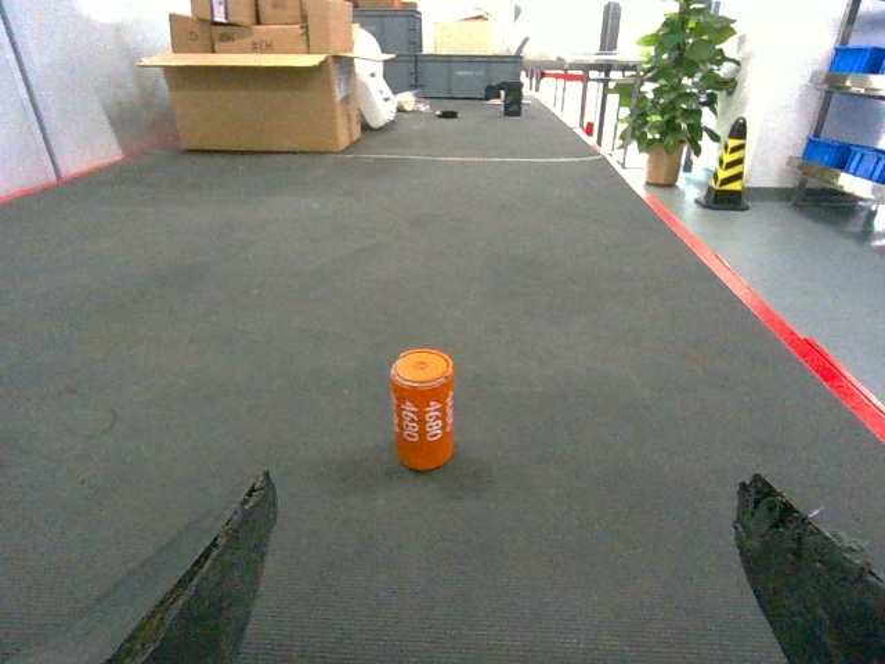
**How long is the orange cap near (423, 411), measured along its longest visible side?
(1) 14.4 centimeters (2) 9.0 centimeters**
2

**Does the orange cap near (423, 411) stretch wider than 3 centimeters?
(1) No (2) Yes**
2

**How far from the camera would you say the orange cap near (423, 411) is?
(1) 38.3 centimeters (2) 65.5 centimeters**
1

